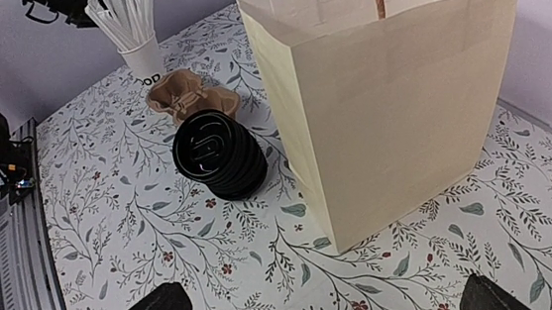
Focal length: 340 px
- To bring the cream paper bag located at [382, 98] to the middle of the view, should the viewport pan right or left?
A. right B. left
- A. right
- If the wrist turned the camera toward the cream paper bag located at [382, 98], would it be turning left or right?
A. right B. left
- A. right
